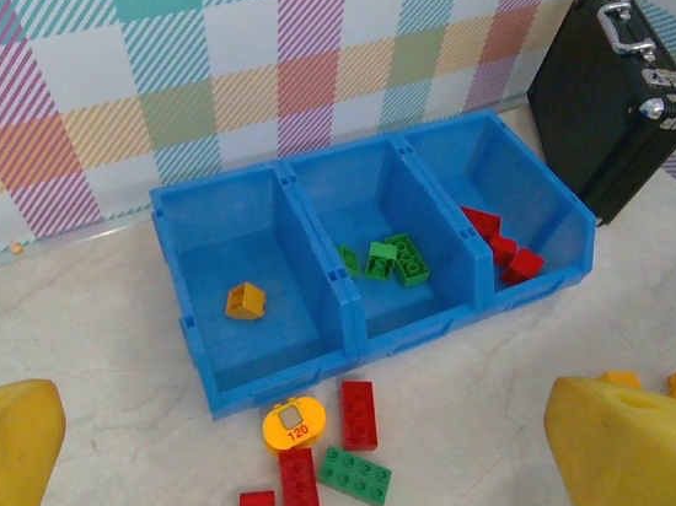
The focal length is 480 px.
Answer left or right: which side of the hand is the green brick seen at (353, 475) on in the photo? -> right
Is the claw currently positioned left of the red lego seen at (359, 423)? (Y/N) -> Y
